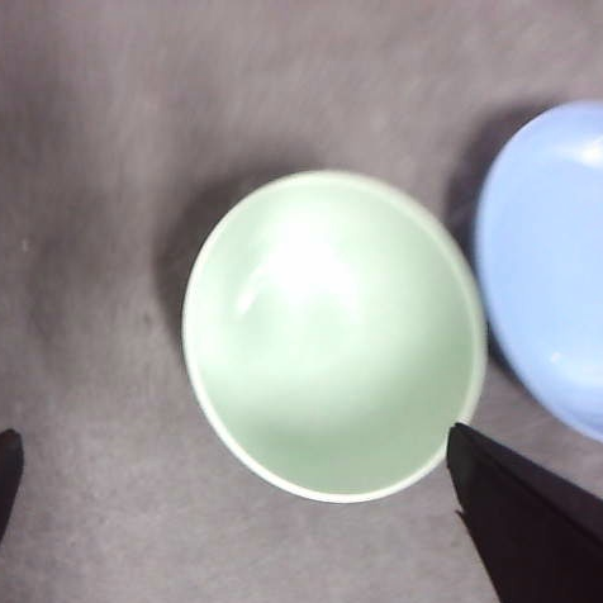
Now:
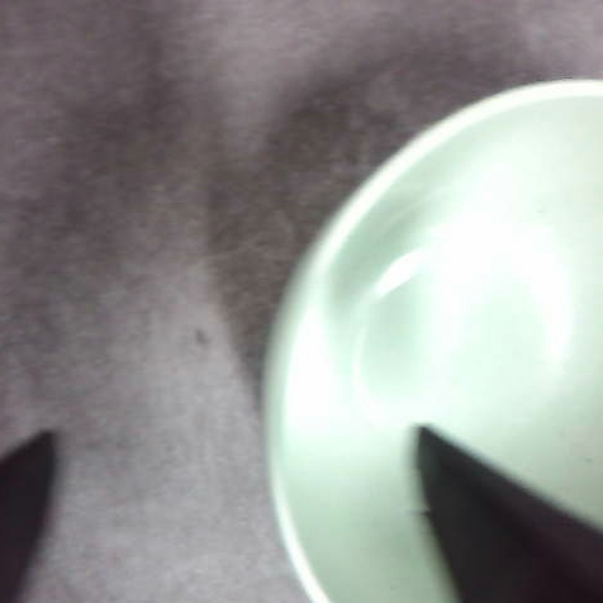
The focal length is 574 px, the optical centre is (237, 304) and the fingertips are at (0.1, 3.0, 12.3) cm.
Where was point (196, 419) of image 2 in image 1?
[145, 369]
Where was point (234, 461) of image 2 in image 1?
[169, 397]
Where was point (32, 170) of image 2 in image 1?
[50, 220]
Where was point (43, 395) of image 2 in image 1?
[51, 350]
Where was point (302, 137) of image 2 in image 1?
[203, 209]
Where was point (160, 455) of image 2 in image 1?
[122, 391]
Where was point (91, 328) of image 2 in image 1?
[81, 310]
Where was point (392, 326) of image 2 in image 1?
[257, 311]
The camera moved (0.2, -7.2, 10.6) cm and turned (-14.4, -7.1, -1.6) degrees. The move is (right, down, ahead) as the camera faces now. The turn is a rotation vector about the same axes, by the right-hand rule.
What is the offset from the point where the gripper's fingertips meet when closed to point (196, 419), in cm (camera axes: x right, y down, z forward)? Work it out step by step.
In image 1: (145, 369)
Lens distortion: small
With the camera's turn undone = (145, 369) rotated by (14.4, 7.1, 1.6) degrees = (217, 222)
Disparity in y = 222 - 419 = -197 px
Pixels from centre = 222 - 304 = -82 px
Depth = (focal length · move down - pixels from centre · move ahead) / disparity = (574 · (-7.2) - (-82) · 10.6) / (-197) = (-4132.8 - (-869.2)) / (-197) = -3263.6 / (-197) = 16.6 cm
Right of the camera = (x - centre x) · depth / focal length = (196 - 237) · 16.6 / 574 = -1.2 cm
Down from the camera = (y - centre y) · depth / focal length = (419 - 304) · 16.6 / 574 = 3.3 cm
Offset = (right, down, depth) - fingertips = (-1.2, 3.3, 16.6) - (0.1, 3.0, 12.3) = (-1.3, 0.3, 4.3) cm
Between the fingers? no
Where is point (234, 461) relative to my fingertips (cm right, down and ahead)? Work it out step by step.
In image 1: (169, 397)
Lens distortion: small
With the camera's turn undone = (169, 397) rotated by (14.4, 7.1, 1.6) degrees = (241, 251)
Disparity in y = 251 - 461 = -210 px
Pixels from centre = 251 - 304 = -53 px
Depth = (focal length · move down - pixels from centre · move ahead) / disparity = (574 · (-7.2) - (-53) · 10.6) / (-210) = (-4132.8 - (-561.8)) / (-210) = -3571 / (-210) = 17.0 cm
Right of the camera = (x - centre x) · depth / focal length = (234 - 237) · 17.0 / 574 = -0.1 cm
Down from the camera = (y - centre y) · depth / focal length = (461 - 304) · 17.0 / 574 = 4.6 cm
Offset = (right, down, depth) - fingertips = (-0.1, 4.6, 17.0) - (0.1, 3.0, 12.3) = (-0.2, 1.6, 4.7) cm
Between the fingers? no
